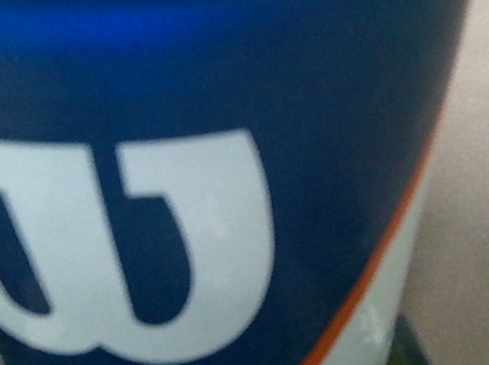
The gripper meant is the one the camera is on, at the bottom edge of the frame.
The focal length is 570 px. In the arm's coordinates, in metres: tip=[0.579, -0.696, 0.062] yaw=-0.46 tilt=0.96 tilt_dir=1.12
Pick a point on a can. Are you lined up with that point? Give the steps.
Can: pixel (144, 134)
Spot straight below the gripper: (228, 353)
Gap right in the image ≈ -0.004 m
Gap up in the image ≈ -0.022 m (measured in the arm's xy plane; from this camera angle, the point appears above the landing spot)
Image right, in the arm's axes = (cos(yaw), sin(yaw)) = (cos(-0.46), sin(-0.46)) = (0.896, -0.444)
Image up, in the arm's axes = (-sin(yaw), cos(yaw)) = (0.444, 0.896)
Move = gap right × image right + gap up × image up = -0.004 × (0.896, -0.444) + (-0.022) × (0.444, 0.896) = (-0.013, -0.018) m
Target = tip + move = (0.579, -0.696) + (-0.013, -0.018) = (0.566, -0.714) m
Length of the move = √((-0.013)² + (-0.018)²) = 0.022 m
Lined up (within 0.02 m)? 0.022 ≥ 0.02, so no
